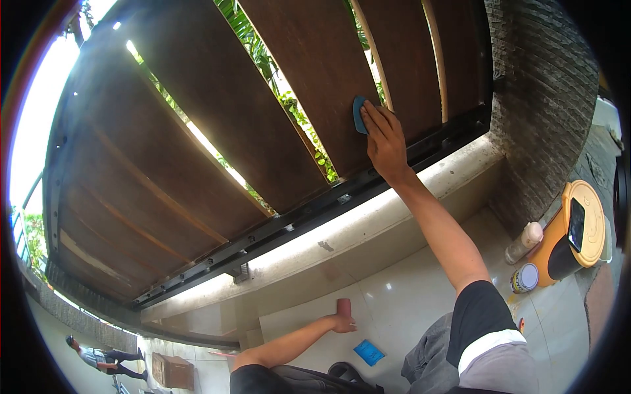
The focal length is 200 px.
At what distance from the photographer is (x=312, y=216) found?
501 millimetres

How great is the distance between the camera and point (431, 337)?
0.822 ft

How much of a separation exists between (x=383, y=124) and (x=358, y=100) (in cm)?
6.4

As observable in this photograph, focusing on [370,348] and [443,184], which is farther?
[370,348]

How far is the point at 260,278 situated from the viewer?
575 millimetres

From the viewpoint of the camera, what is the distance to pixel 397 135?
12.73 inches

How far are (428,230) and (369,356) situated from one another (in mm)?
550

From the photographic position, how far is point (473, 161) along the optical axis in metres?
0.503

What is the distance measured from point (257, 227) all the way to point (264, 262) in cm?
19.1

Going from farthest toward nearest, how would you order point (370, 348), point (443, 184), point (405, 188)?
point (370, 348), point (443, 184), point (405, 188)

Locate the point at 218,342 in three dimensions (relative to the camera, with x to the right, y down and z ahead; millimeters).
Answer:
(-779, 1072, 1105)

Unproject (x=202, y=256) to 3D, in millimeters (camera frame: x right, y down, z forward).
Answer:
(-338, 157, 493)

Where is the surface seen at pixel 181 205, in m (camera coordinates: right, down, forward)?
(-0.304, 0.009, 0.364)

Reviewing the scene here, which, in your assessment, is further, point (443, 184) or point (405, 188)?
point (443, 184)

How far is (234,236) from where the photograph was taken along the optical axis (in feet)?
1.552

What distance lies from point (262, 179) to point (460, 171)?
21.89 inches

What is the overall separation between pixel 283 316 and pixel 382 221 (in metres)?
0.605

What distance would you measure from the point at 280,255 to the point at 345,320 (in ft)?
0.913

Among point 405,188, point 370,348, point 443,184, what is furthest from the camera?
point 370,348

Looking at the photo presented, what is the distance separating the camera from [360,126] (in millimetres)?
327

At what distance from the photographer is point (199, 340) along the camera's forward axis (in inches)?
38.19

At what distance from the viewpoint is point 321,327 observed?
43.6 centimetres
